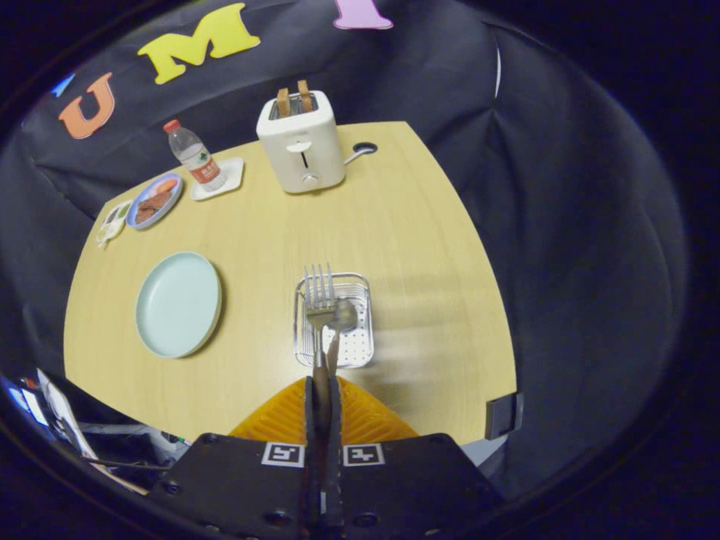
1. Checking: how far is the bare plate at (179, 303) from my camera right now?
33 cm.
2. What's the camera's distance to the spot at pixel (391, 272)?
36 cm.
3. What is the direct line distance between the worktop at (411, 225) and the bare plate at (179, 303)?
43 cm.
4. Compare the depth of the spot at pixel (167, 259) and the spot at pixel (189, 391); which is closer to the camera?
The spot at pixel (189, 391).
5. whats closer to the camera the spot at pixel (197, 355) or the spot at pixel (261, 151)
The spot at pixel (197, 355).
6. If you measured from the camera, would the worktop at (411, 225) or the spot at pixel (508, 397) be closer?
The spot at pixel (508, 397).
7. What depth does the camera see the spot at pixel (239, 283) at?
36 cm.
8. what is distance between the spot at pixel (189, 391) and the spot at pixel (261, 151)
64 cm.
